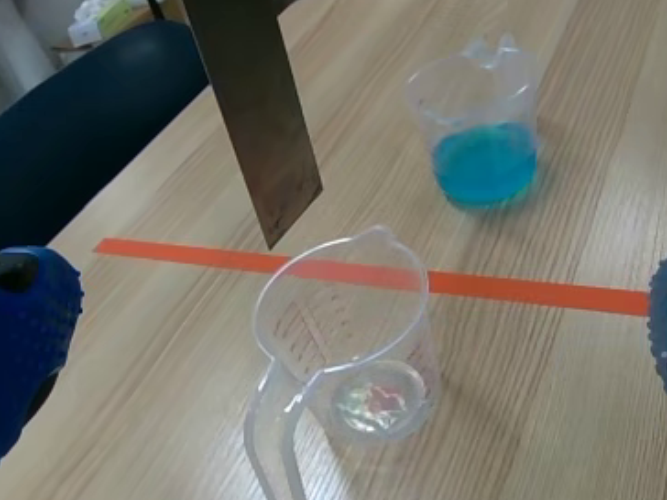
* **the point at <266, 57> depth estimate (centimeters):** 26
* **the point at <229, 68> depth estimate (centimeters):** 25
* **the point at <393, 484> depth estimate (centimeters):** 38
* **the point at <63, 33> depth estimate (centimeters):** 249
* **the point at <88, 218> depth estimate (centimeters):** 69
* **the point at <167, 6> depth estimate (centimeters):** 228
